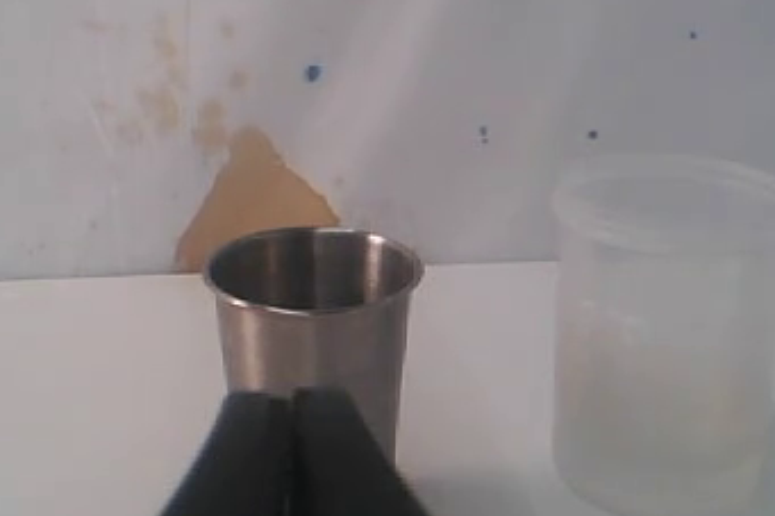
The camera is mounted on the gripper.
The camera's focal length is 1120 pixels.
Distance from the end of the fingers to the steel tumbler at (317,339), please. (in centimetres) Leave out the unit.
29

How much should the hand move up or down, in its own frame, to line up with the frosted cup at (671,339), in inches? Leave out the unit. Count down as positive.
+6

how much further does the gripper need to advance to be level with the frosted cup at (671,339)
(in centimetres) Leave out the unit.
29

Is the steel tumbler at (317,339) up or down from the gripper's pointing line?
down

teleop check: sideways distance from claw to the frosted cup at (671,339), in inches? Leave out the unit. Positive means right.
+6

